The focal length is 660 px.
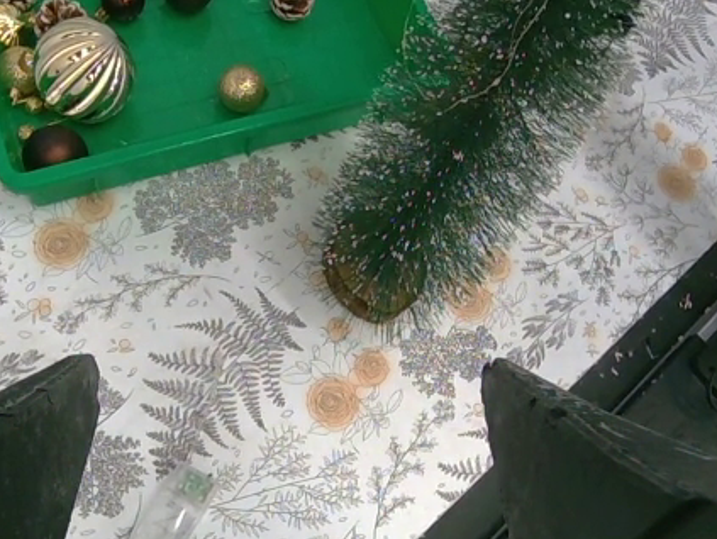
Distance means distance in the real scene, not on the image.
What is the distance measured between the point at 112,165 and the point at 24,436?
38.0cm

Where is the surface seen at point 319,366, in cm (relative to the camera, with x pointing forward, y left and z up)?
(50.2, 3.1, -7.4)

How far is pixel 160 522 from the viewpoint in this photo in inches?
16.57

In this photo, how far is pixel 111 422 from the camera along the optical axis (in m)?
0.45

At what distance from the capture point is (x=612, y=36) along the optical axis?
310 mm

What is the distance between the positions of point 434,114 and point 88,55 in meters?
0.28

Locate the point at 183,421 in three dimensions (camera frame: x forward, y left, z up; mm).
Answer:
(460, 125, -108)

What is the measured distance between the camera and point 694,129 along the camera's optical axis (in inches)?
27.40

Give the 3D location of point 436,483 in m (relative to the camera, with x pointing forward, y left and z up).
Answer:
(0.494, -0.057, -0.159)

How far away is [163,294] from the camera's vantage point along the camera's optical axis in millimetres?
489

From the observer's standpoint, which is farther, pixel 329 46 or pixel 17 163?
pixel 329 46

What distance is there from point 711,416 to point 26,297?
1.824ft

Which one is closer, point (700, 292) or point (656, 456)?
point (656, 456)

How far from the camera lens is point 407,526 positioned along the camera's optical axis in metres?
0.48

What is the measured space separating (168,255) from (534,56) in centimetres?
30.8

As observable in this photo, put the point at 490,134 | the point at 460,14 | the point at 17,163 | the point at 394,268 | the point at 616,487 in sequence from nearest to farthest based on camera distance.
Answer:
1. the point at 616,487
2. the point at 460,14
3. the point at 490,134
4. the point at 394,268
5. the point at 17,163

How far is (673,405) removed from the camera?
0.57 meters

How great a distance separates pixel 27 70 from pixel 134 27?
0.11m

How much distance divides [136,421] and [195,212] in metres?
0.17

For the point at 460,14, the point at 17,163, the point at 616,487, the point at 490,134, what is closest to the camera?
the point at 616,487

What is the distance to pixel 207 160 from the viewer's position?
1.730ft

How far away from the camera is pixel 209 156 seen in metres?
0.52

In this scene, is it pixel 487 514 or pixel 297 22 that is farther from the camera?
pixel 297 22
